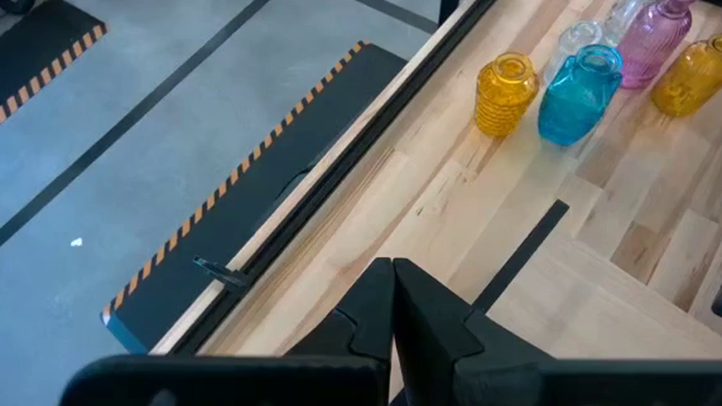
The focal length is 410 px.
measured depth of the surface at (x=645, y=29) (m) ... 0.5
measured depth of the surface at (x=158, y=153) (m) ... 1.7
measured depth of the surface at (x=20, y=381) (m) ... 1.3
